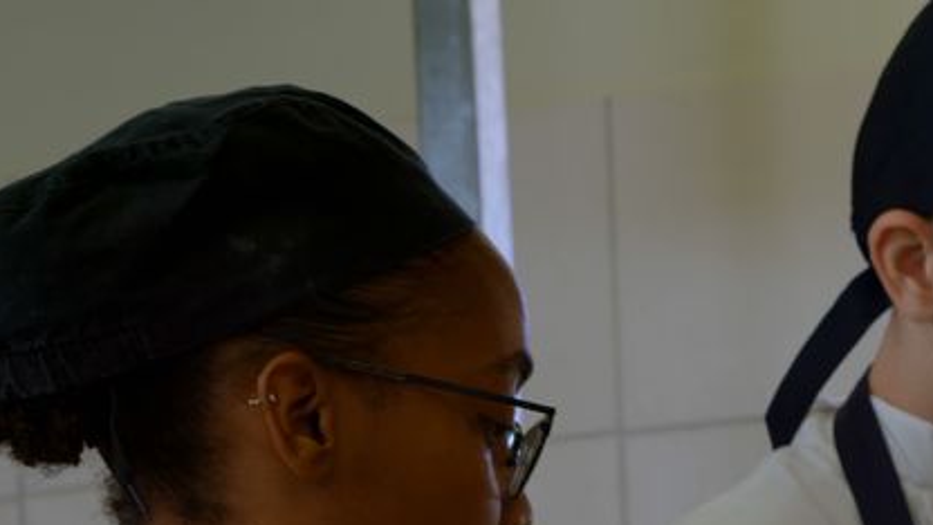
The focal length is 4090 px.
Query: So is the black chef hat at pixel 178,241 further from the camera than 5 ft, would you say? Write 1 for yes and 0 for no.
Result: 1
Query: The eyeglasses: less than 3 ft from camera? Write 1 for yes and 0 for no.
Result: 0
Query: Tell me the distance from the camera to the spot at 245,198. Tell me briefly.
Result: Somewhere near 6.3 ft.
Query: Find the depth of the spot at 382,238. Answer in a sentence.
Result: That's 6.4 ft.
